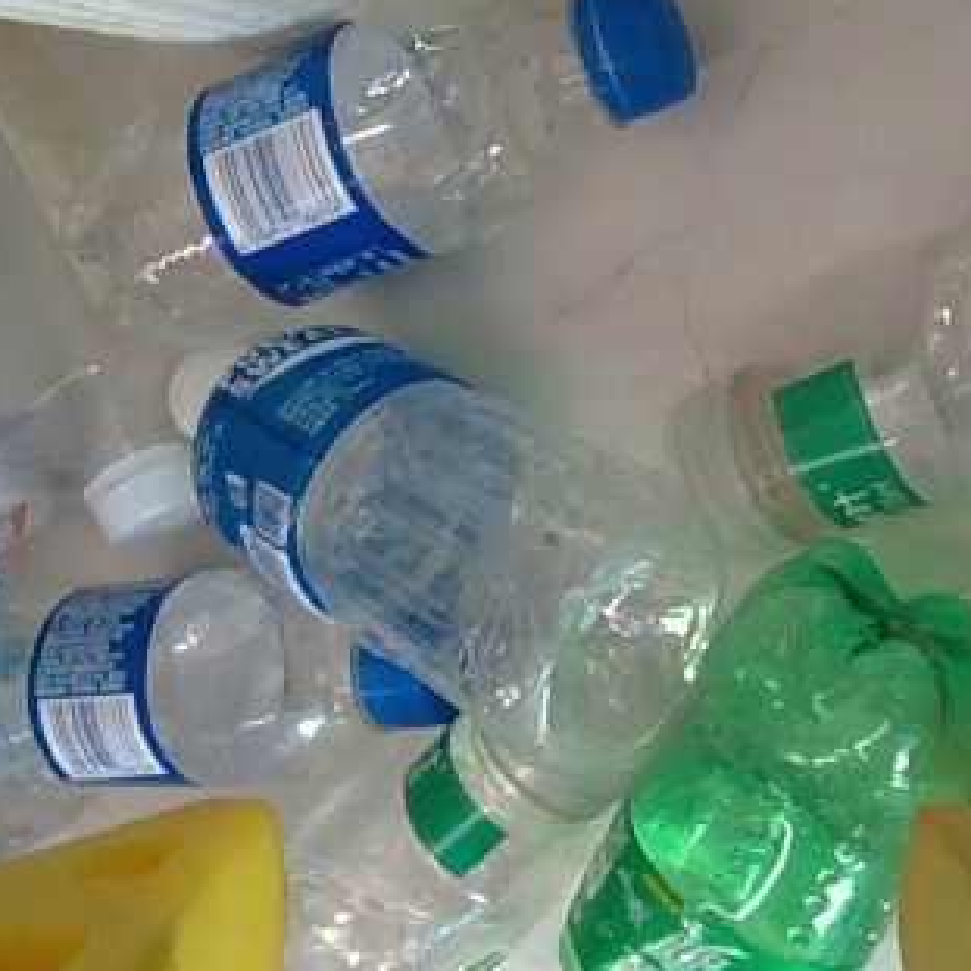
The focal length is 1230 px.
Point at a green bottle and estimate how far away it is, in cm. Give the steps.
Location: (732, 906)
Edge pixels: (628, 797), (865, 960)
Size in the image = sqrt((865 - 628)**2 + (960 - 797)**2) = 288 px
Physical size ~ 5.7 cm
Depth = focal length * physical size / size in the image = 1230 * 5.7 / 288 = 24.3 cm
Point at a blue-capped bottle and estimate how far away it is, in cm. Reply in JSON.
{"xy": [373, 151], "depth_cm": 27.0}
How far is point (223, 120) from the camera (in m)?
0.282
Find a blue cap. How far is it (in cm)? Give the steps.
Location: (629, 26)
Edge pixels: (585, 62), (684, 25)
Size in the image = sqrt((684 - 585)**2 + (62 - 25)**2) = 106 px
Physical size ~ 2.3 cm
Depth = focal length * physical size / size in the image = 1230 * 2.3 / 106 = 26.7 cm
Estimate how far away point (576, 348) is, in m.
0.306
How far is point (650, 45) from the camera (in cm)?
25.9
